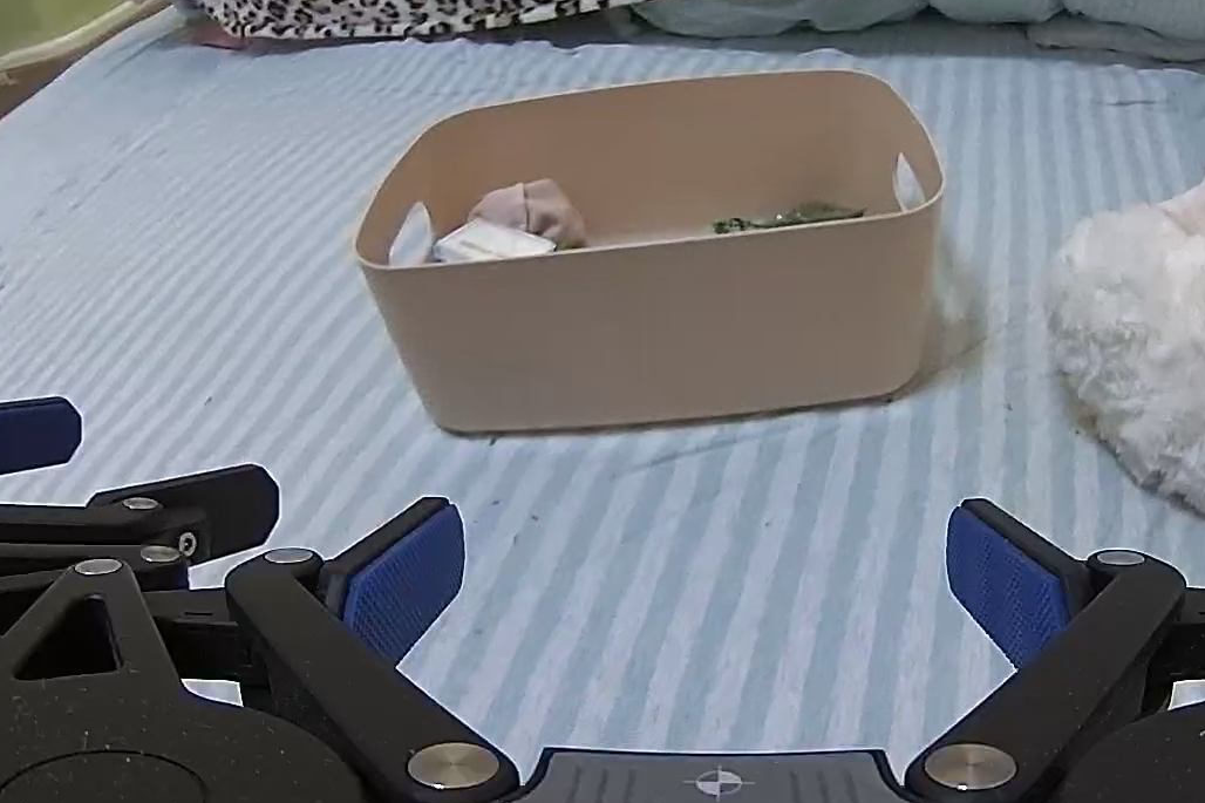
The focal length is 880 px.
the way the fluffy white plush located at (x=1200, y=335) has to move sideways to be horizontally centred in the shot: left.
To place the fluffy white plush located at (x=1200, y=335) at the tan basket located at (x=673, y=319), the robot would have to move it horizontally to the left in the image.
